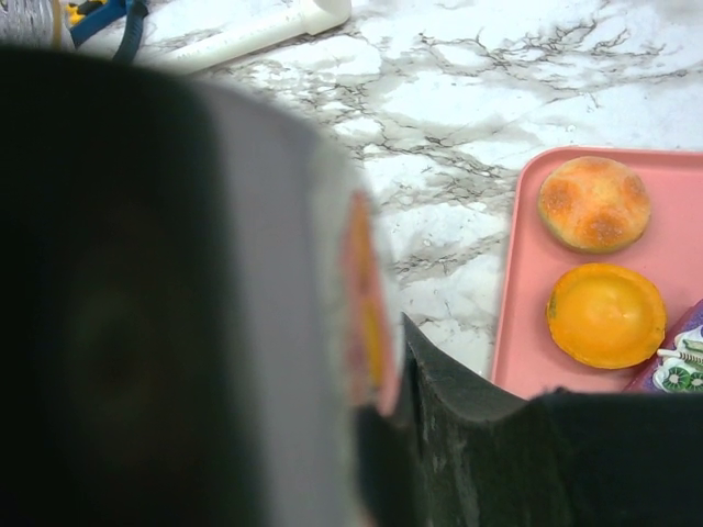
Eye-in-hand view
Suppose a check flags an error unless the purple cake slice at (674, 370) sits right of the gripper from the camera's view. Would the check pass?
yes
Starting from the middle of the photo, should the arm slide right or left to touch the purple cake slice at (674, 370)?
right
